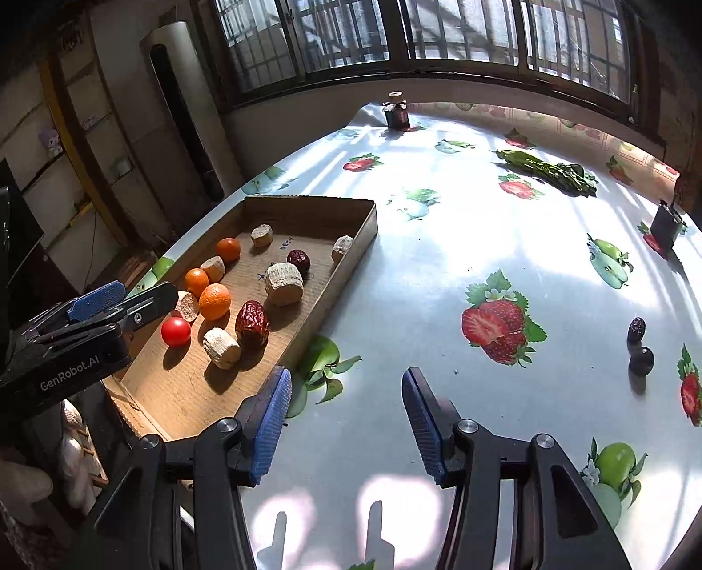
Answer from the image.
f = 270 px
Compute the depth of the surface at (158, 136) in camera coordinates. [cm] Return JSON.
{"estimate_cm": 132.0}

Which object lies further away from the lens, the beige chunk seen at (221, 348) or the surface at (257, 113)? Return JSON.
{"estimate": "surface at (257, 113)"}

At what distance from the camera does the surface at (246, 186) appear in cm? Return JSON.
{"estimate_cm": 41.6}

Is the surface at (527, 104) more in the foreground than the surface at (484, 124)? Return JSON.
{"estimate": false}

